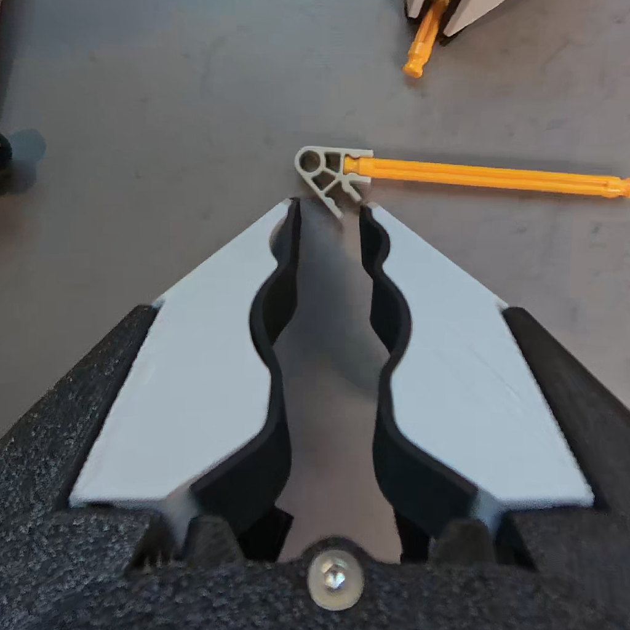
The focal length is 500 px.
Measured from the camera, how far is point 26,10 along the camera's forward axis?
15.3 cm

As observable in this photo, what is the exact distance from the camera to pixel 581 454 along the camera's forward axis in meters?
0.070

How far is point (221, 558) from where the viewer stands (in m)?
0.061

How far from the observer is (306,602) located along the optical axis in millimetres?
54

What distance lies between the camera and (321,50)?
0.480 feet

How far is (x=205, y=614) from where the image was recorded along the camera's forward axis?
0.175ft
